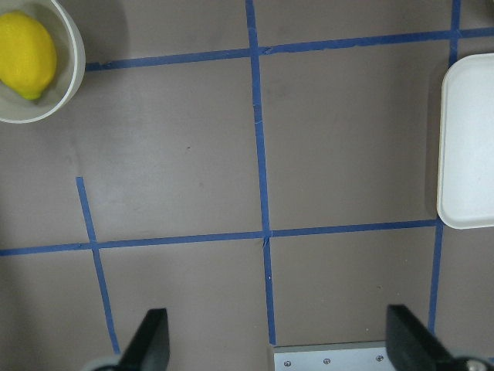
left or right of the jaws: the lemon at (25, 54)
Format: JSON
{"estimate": "left"}
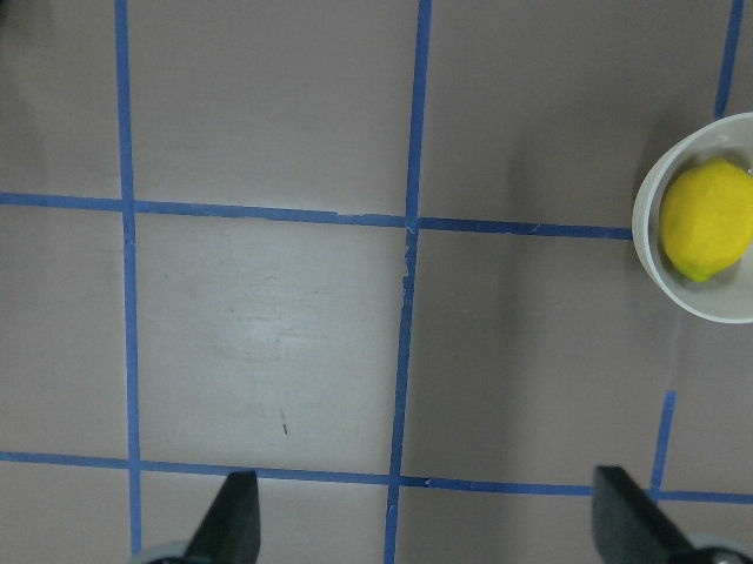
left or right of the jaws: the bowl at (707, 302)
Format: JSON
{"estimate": "right"}
